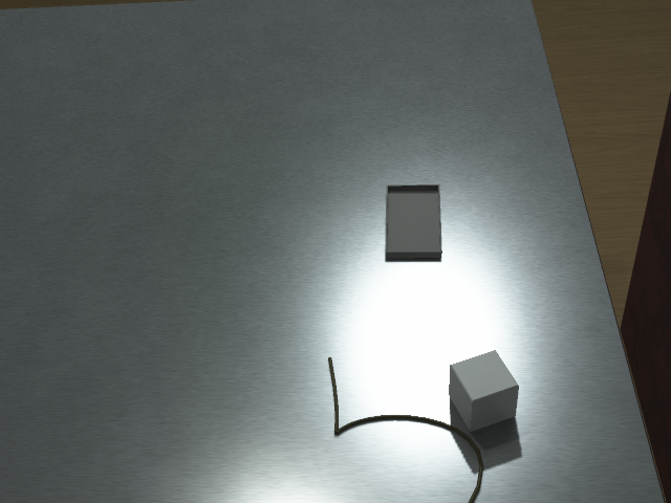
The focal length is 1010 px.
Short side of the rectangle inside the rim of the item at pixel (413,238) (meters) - 0.067m
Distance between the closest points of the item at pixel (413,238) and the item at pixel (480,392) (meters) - 0.199m
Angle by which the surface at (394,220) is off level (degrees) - 0 degrees
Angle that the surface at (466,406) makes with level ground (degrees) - 90 degrees
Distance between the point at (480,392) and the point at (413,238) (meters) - 0.297m
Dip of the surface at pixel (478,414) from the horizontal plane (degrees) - 90 degrees
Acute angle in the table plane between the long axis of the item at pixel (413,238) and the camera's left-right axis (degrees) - 87 degrees
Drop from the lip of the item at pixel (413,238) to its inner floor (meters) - 0.009m
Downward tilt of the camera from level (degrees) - 44 degrees
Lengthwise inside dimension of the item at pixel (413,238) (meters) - 0.125m
